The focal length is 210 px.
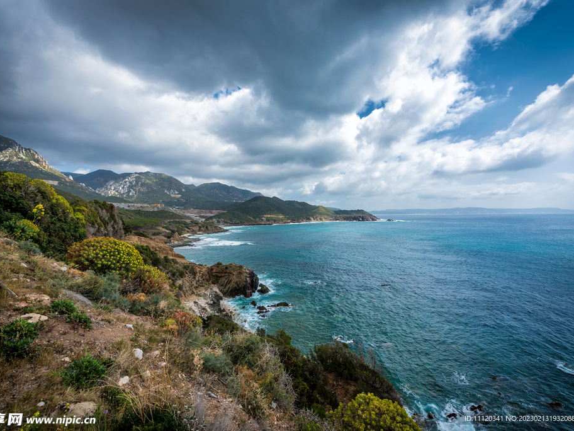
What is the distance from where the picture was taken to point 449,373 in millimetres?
13799

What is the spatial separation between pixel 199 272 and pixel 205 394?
82.7ft

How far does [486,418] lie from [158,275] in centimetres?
2009

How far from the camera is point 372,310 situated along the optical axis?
22.2 metres

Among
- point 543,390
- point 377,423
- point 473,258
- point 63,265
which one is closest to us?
point 377,423

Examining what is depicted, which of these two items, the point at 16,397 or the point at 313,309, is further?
the point at 313,309

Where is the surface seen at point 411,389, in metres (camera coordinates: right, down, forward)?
(7.65, 10.71, 12.66)

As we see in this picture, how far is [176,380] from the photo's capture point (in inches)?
210

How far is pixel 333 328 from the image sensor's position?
1916 cm

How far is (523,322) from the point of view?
63.8 feet

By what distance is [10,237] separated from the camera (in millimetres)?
10349

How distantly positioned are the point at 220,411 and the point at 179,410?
3.43 feet

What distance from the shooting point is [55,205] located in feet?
47.9

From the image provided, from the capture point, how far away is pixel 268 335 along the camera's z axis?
564 inches

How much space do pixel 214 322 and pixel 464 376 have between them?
54.6ft

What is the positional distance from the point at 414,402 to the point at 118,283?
17606 millimetres

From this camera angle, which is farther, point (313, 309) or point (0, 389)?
point (313, 309)

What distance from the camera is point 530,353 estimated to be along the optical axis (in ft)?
50.8

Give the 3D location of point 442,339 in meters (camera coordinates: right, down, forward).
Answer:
(12.99, 10.45, 17.30)

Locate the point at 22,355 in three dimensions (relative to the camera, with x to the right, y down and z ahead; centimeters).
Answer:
(-519, 277, 397)

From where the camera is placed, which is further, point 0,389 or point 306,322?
point 306,322

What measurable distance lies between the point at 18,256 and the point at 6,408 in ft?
27.5

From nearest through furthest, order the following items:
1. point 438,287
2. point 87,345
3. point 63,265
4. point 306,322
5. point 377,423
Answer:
1. point 87,345
2. point 377,423
3. point 63,265
4. point 306,322
5. point 438,287
